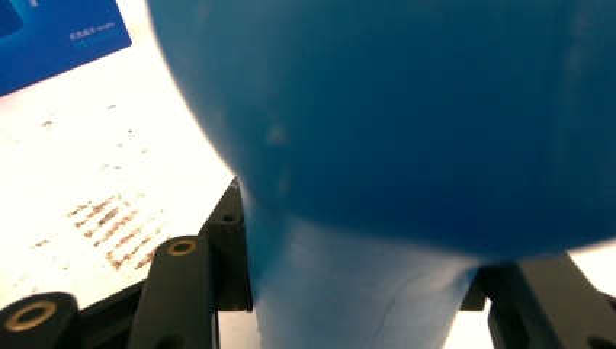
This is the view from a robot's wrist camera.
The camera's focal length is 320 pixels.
If you measured from the camera, would the spot at (116, 239) or the spot at (173, 106) be closer? Reply in plain English. The nearer one is the spot at (116, 239).
Depth reading at the spot at (63, 77) in centimeters? Reply in plain English. Estimated at 31.8 centimetres.
If I'm looking through this camera, how far away is the spot at (69, 220) in centimeters? Reply in plain English. 19.4 centimetres from the camera.
From the camera's point of view, is the spot at (551, 277) more than 4.1 centimetres away? (yes/no) yes
Find the distance between the spot at (170, 223) and the camera. Measure in centimeters. Reply in plain English. Roughly 19.4 centimetres.
Find the distance between the spot at (124, 42) and the camera. Measure in centimeters. Reply in plain English. 36.1 centimetres, roughly.
